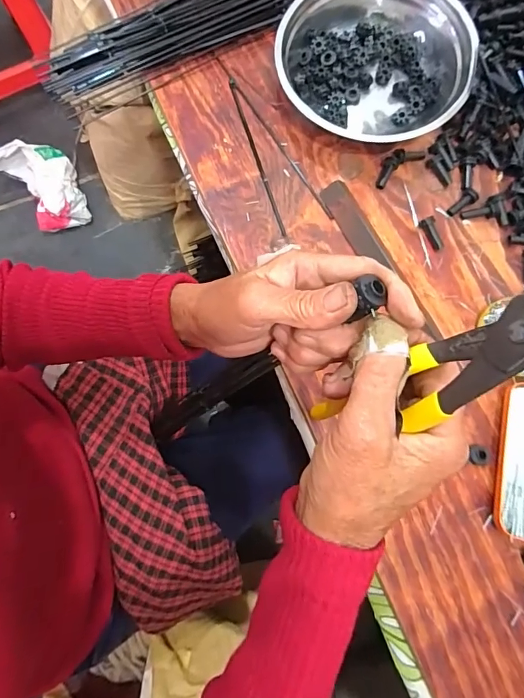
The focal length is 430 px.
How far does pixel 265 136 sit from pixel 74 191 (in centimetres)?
87.9

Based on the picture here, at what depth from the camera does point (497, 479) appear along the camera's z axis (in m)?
0.46

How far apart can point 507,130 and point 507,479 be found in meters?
0.41

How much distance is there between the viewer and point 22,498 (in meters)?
0.32

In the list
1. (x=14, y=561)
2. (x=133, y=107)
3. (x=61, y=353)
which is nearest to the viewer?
(x=14, y=561)

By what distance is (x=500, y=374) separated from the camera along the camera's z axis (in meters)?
0.19

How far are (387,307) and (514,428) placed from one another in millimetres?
314

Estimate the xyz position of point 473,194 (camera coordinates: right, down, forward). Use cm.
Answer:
(24.5, -18.7, 50.8)

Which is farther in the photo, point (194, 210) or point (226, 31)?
point (194, 210)

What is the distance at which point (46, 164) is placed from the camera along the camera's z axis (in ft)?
3.71

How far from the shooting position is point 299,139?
510 mm

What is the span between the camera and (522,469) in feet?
1.51

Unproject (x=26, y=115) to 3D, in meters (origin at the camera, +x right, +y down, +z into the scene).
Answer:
(-0.768, -0.762, 1.256)

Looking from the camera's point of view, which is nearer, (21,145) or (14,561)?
(14,561)

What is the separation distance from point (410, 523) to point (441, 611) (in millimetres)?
75

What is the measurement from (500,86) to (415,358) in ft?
1.67

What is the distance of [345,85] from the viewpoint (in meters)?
0.51

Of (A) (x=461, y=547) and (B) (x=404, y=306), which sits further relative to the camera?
(A) (x=461, y=547)

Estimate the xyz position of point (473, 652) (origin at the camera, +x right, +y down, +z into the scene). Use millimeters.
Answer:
(183, 262, 438)

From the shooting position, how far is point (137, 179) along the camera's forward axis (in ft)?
3.59

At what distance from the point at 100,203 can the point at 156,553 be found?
1.10 m

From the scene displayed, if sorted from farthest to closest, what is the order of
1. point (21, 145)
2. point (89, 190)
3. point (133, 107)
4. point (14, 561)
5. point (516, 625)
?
point (89, 190)
point (21, 145)
point (133, 107)
point (516, 625)
point (14, 561)

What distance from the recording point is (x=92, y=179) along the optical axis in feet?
4.12
